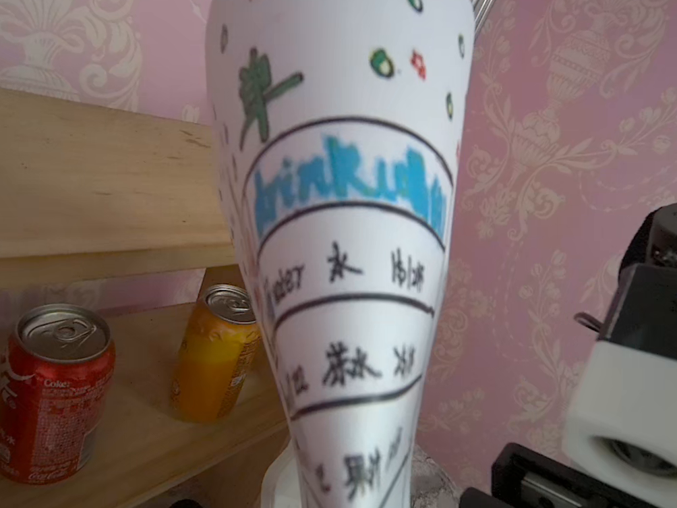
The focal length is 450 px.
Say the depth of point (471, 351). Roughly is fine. 0.84 metres
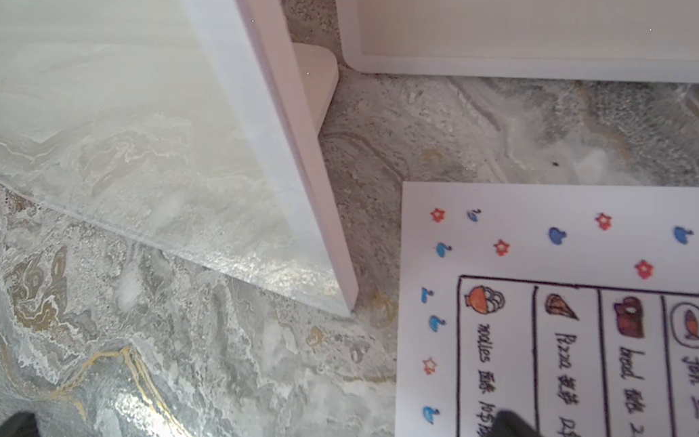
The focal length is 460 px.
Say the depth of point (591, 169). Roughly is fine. 0.23 metres
